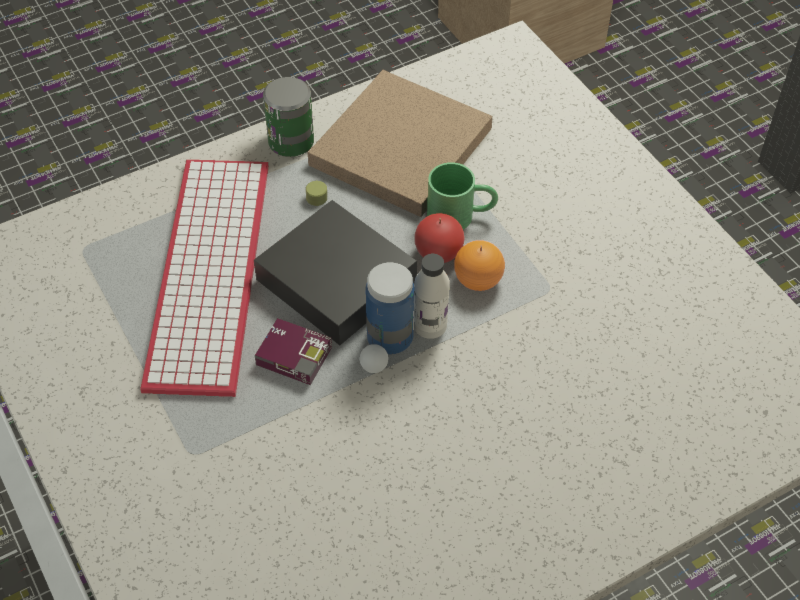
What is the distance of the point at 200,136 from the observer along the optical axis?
3.321m

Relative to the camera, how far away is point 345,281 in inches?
69.94

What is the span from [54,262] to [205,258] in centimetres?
22.8

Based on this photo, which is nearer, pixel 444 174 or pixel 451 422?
pixel 451 422

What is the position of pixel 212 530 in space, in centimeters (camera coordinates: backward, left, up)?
(-159.2, 23.9, -29.4)

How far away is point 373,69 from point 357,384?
6.275ft

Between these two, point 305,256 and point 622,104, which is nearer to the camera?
point 305,256

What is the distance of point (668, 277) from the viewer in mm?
1847

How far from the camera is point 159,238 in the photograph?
6.188 feet

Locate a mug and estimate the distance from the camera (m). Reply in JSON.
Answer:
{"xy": [459, 186], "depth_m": 1.907}

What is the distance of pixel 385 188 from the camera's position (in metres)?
1.911

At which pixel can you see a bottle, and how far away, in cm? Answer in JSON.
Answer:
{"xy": [431, 298], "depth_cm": 170.1}

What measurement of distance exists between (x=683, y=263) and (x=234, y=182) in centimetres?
69.6

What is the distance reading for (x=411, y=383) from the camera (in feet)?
5.675

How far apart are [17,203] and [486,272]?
178.4 cm

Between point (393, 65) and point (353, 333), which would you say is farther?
point (393, 65)

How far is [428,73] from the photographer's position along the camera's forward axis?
83.16 inches

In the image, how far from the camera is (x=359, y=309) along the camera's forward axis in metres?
1.748

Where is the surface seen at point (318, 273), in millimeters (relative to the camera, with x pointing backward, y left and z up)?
(-1785, 117, 38)
